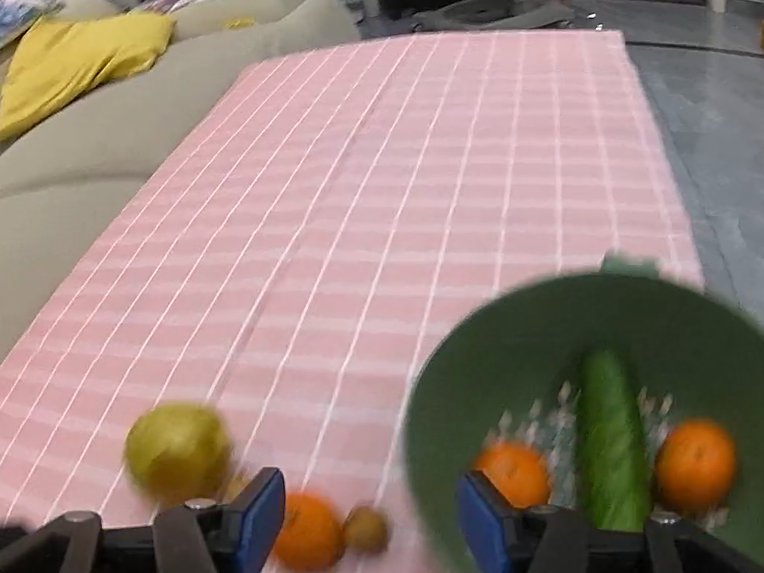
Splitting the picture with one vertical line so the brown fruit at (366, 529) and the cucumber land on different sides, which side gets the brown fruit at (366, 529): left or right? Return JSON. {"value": "left"}
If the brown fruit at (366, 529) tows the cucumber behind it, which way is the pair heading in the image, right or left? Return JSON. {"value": "left"}
